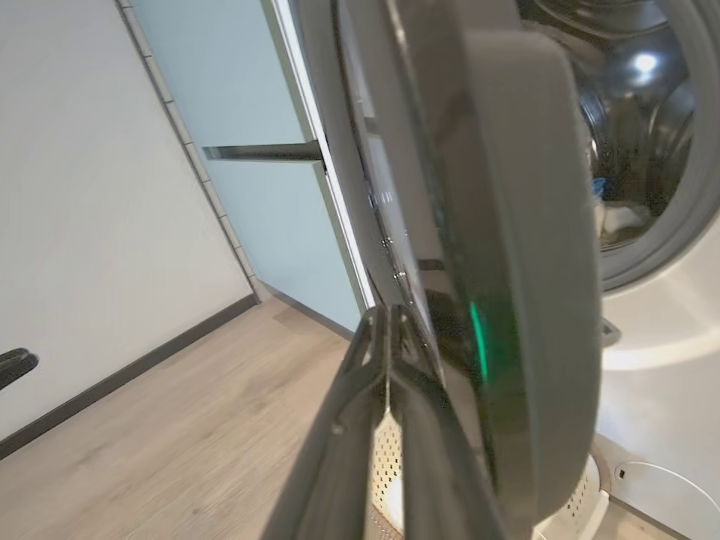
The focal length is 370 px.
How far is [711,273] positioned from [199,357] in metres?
1.085

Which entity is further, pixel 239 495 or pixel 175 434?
pixel 175 434

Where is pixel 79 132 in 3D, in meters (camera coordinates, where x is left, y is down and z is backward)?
(0.751, -0.370, -1.012)

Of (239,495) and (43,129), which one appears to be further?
(43,129)

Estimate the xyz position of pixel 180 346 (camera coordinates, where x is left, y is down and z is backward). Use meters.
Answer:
(0.528, 0.225, -1.117)

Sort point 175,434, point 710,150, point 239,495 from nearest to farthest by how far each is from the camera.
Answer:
point 710,150 → point 239,495 → point 175,434

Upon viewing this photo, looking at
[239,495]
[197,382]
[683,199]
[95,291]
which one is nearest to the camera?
[683,199]

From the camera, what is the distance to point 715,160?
0.699 feet

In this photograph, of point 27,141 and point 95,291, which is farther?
point 95,291

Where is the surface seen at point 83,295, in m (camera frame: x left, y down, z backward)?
(0.790, 0.074, -1.089)

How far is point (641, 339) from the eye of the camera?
0.310 m

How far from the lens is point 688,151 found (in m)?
0.222

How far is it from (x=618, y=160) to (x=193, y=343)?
1129 mm

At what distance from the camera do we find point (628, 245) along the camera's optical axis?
282 millimetres

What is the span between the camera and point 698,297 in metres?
0.259

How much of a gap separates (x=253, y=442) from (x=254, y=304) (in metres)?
0.549

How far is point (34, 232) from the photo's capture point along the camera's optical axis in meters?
0.998

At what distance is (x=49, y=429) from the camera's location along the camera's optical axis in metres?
0.974

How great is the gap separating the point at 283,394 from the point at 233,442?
133 millimetres

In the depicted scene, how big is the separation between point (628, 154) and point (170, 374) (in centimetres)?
108.8

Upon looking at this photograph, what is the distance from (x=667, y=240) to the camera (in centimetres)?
25.8

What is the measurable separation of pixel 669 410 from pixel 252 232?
2.625 ft

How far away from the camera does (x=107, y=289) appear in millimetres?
1119
